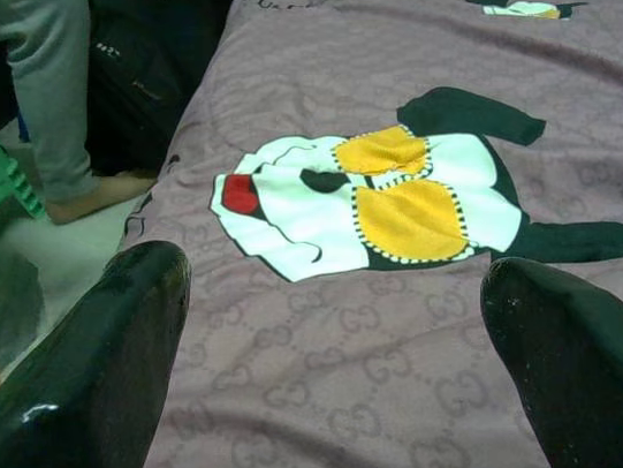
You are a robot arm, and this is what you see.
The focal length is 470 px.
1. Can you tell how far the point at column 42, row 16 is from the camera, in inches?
about 29.3 in
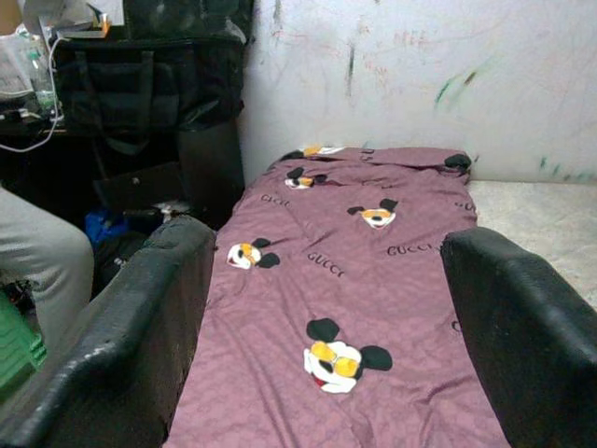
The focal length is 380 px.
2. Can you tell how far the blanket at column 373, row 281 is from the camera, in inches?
about 27.7 in
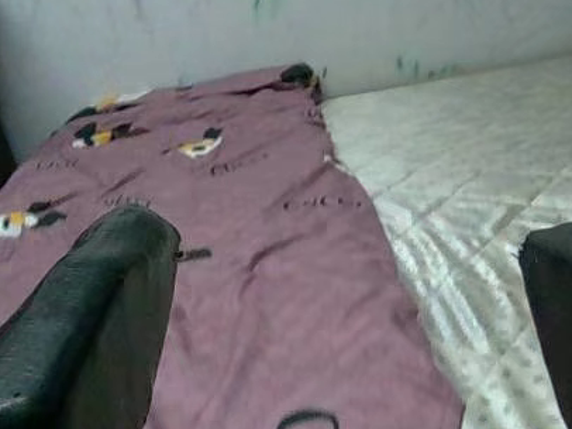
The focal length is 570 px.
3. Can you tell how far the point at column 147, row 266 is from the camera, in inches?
about 3.2 in
